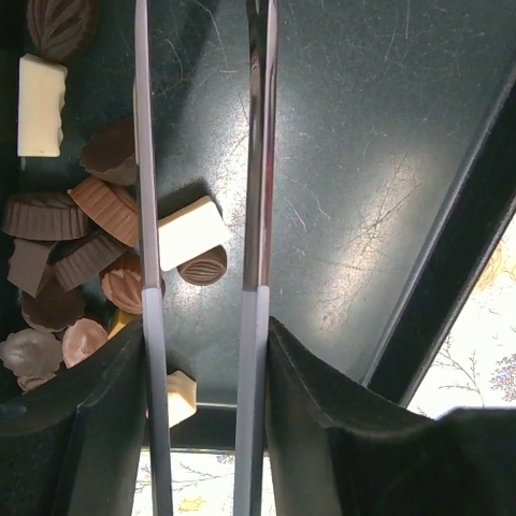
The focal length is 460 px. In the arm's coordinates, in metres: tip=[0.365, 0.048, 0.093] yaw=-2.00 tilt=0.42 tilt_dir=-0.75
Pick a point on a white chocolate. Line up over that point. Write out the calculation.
White chocolate: pixel (42, 75)
Going straight down, the gripper lands at: (187, 234)
Gap right in the picture ≈ -0.054 m
Gap up in the picture ≈ 0.069 m
Picture right, in the arm's axes = (cos(yaw), sin(yaw)) = (cos(-2.00), sin(-2.00)) = (-0.416, -0.909)
Picture up, in the arm's axes = (-sin(yaw), cos(yaw)) = (0.909, -0.416)
Move = gap right × picture right + gap up × picture up = -0.054 × (-0.416, -0.909) + 0.069 × (0.909, -0.416) = (0.085, 0.020) m
Goal = tip + move = (0.365, 0.048) + (0.085, 0.020) = (0.450, 0.068) m
Distance to move = √(0.085² + 0.020²) = 0.087 m
Lined up before the move (within 0.02 m)? 0.087 ≥ 0.02, so no
